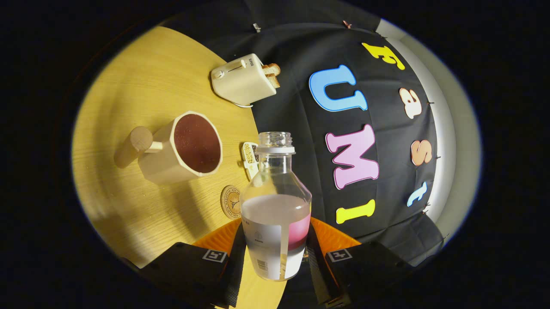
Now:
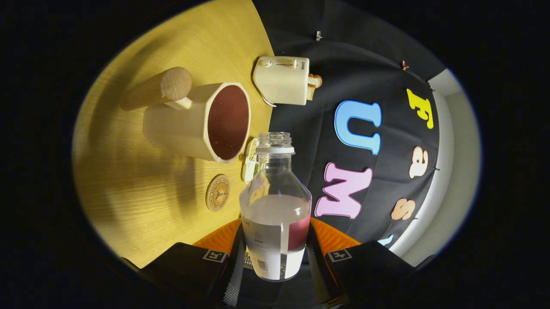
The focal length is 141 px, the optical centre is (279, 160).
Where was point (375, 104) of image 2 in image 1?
[342, 66]
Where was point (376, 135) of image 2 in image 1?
[357, 92]
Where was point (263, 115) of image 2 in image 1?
[244, 119]
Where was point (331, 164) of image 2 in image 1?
[329, 134]
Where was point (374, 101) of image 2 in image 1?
[339, 64]
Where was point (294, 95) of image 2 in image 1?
[261, 90]
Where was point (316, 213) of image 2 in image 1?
[338, 186]
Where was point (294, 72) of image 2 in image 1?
[247, 71]
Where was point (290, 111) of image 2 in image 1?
[268, 104]
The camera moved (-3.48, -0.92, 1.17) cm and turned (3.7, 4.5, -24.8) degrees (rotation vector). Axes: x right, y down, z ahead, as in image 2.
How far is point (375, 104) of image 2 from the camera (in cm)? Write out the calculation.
In image 1: (342, 66)
Lens distortion: too large to triangulate
Estimated depth ≈ 64.9 cm
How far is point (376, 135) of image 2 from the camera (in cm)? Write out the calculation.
In image 1: (357, 92)
Lens distortion: too large to triangulate
Estimated depth ≈ 66.3 cm
